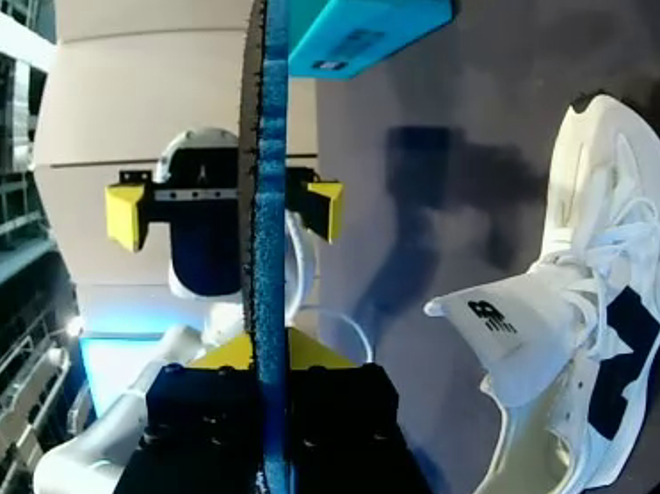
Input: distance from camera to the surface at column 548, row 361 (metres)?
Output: roughly 0.147m
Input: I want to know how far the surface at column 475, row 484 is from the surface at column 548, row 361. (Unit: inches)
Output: roughly 13.1in
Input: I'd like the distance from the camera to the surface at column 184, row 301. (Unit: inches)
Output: roughly 75.5in
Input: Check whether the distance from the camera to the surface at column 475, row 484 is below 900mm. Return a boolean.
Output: true
